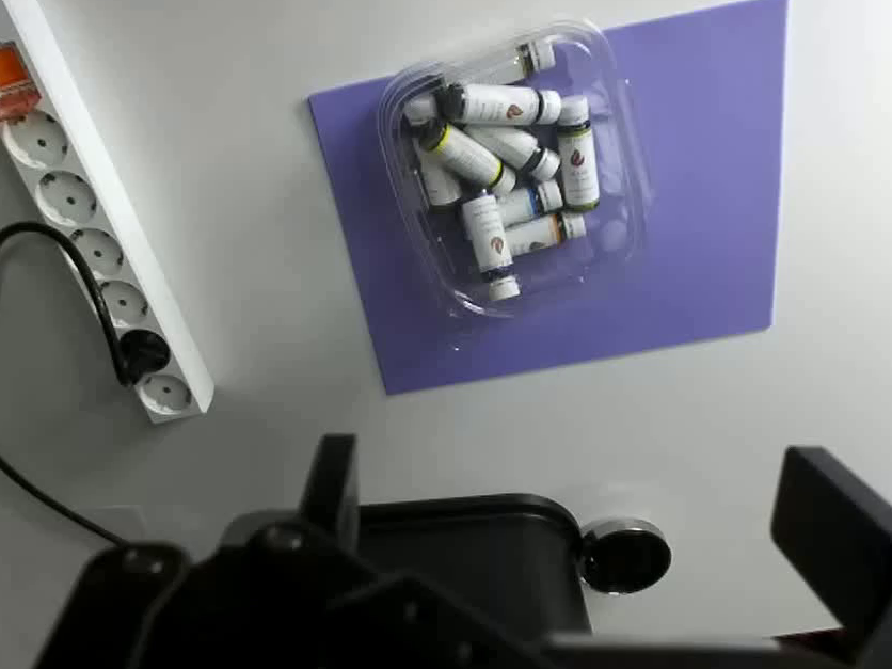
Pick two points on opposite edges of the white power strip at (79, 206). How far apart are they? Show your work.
True size ≈ 5.6 cm
Opposite edges: (48, 222), (121, 186)
Size in pixels = √((121 − 48)² + (222 − 186)²) = 81 px
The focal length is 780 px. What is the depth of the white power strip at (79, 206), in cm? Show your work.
Depth = focal length × true size / size in pixels = 780 × 5.6 / 81 = 53.9 cm
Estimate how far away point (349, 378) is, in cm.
67.1
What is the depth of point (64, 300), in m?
0.62
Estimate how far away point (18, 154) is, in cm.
52.0
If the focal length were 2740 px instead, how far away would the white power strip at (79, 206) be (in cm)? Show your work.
Depth = focal length × true size / size in pixels = 2740 × 5.6 / 81 = 189.4 cm
